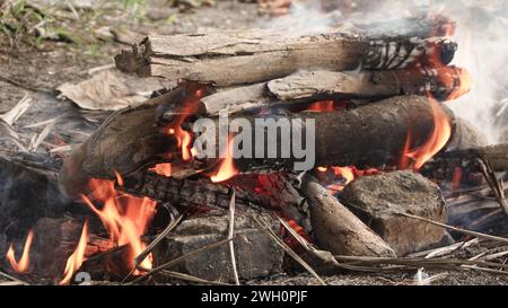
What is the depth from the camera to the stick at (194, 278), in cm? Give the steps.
Edges: (160, 270), (228, 285)
Actual span across the view: about 29.3 cm
Span in pixels = sqrt((228 - 160)^2 + (285 - 270)^2) = 70 px
Focal length: about 690 px
Distance from the camera = focal length * actual span / span in pixels = 690 * 29.3 / 70 = 288.8 cm
